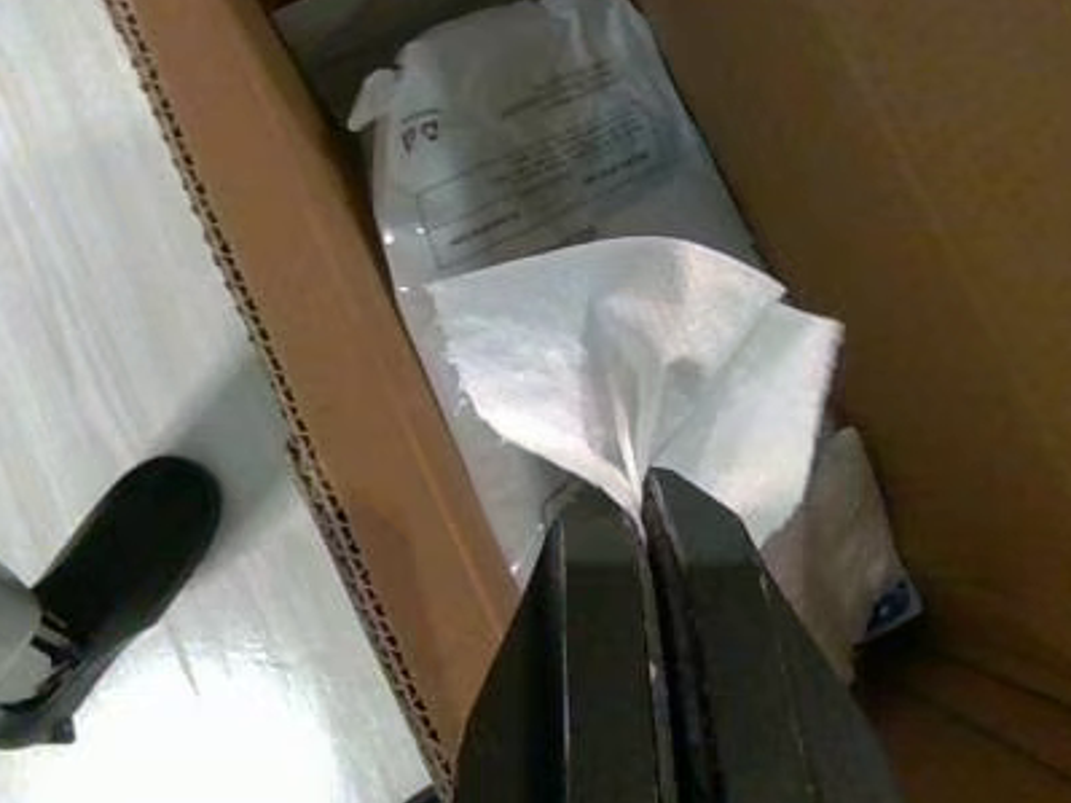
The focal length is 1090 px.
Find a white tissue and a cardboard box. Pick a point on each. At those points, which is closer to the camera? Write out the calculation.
White tissue: pixel (618, 358), depth ≈ 13.0 cm
Cardboard box: pixel (871, 57), depth ≈ 32.7 cm
Depths: 13.0 < 32.7
Closer: white tissue
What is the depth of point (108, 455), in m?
0.622
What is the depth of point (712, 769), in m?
0.070
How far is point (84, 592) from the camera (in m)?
0.550
